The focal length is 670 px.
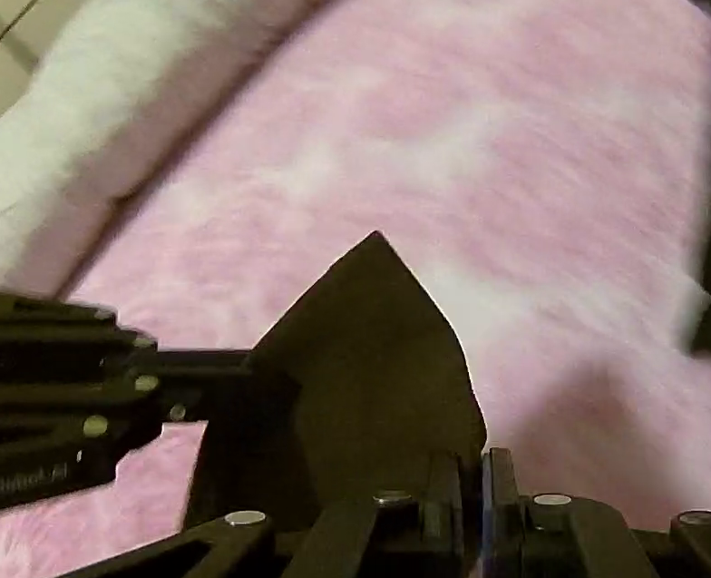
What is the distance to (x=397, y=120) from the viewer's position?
0.46 m

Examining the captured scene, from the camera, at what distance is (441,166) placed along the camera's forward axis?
397 mm

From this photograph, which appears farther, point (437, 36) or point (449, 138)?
point (437, 36)

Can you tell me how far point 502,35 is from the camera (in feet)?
1.47

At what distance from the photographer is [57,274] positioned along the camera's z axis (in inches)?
27.67

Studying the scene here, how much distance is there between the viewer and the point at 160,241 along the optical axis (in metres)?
0.60

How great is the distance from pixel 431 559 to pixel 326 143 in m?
0.45

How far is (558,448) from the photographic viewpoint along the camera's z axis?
9.46 inches

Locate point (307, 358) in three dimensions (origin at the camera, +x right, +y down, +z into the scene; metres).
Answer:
(-0.016, 0.022, 0.217)

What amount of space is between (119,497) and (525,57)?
1.299 ft

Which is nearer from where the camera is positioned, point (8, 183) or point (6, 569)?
point (6, 569)

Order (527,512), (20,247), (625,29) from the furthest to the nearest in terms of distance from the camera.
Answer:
(20,247) → (625,29) → (527,512)

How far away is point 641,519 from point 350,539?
159mm

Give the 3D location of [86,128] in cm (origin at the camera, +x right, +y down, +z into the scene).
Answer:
(-29.6, -17.2, 67.4)

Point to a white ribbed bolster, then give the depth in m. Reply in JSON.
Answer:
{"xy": [187, 1], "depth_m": 0.684}

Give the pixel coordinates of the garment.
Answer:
[368, 372]

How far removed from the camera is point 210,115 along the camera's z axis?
2.377 ft

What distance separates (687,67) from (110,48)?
0.63m

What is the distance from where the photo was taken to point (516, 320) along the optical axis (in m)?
0.29
